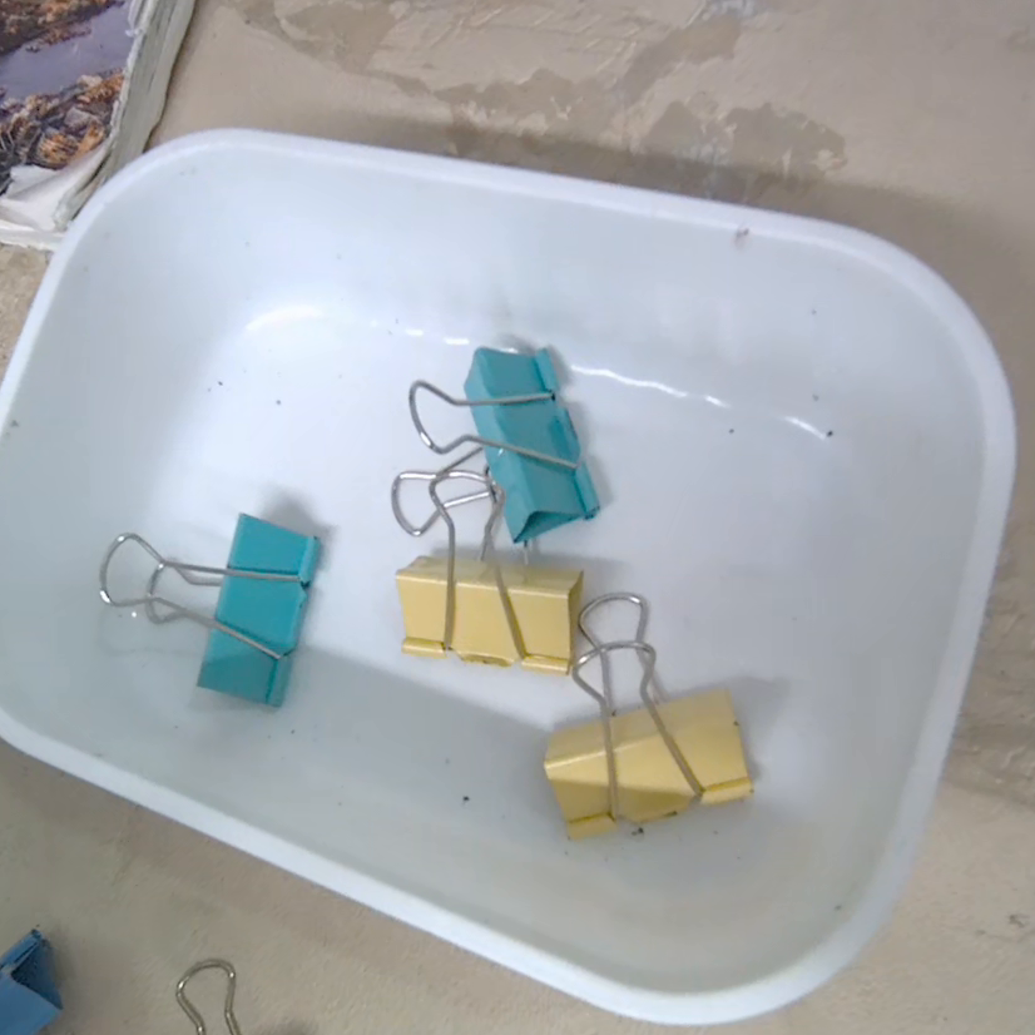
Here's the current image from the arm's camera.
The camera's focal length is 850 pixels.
<question>which direction does the small teal metal binder clip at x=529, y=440 need to be dragged to reach the white storage box at x=787, y=399, right or left?</question>
<answer>right</answer>
<question>Check this for me: is the white storage box at x=787, y=399 narrower than 7.8 centimeters?</question>
<answer>no</answer>
